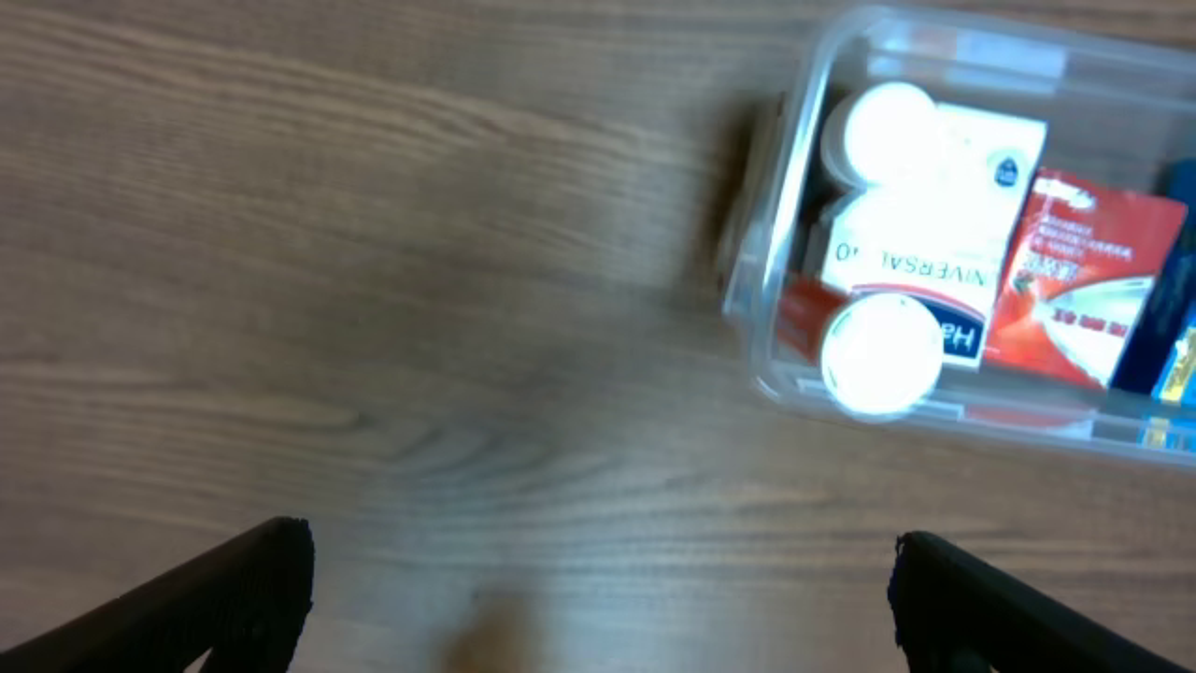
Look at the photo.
The span of the white cap at x=882, y=343 from edge to edge is 3.3 cm.
The white cap at x=882, y=343 appears at a camera distance of 16.4 cm.
